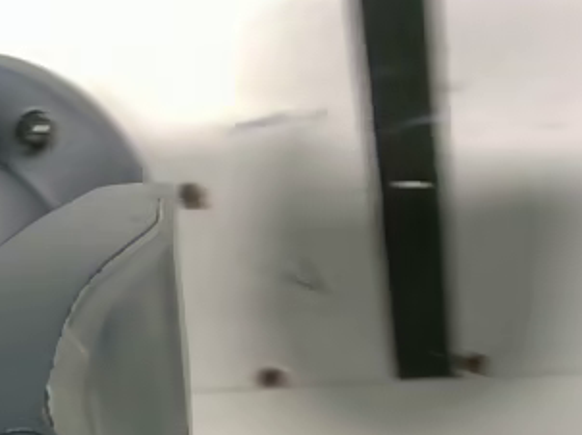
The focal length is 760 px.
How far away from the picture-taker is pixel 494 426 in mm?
257

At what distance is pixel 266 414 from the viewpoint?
259mm

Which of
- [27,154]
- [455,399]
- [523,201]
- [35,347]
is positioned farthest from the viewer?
[455,399]

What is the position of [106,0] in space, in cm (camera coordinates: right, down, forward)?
(-4.9, -5.8, 19.9)

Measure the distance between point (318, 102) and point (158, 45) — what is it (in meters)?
0.05

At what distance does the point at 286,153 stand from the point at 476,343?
0.09 meters

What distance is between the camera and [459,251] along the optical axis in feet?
0.75

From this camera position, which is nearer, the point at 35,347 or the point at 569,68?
the point at 35,347

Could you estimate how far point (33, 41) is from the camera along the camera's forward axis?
204 millimetres

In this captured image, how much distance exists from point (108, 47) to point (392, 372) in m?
0.14

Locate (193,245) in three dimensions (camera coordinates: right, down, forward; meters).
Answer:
(-0.030, 0.009, 0.231)

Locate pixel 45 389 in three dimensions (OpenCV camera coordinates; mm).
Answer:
(-26, 18, 75)

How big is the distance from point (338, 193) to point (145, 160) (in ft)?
0.19

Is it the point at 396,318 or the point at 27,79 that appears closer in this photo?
the point at 27,79

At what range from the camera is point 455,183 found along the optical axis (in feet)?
0.72

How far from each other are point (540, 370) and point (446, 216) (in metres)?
0.06

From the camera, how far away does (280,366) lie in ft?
0.82

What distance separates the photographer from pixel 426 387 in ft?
0.82

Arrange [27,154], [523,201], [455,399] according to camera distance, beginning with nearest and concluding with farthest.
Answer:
[27,154]
[523,201]
[455,399]

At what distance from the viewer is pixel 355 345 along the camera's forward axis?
24.5 cm

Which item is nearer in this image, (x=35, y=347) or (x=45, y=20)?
(x=35, y=347)

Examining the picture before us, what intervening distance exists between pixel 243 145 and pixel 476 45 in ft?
0.21

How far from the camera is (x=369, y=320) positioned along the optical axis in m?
0.24
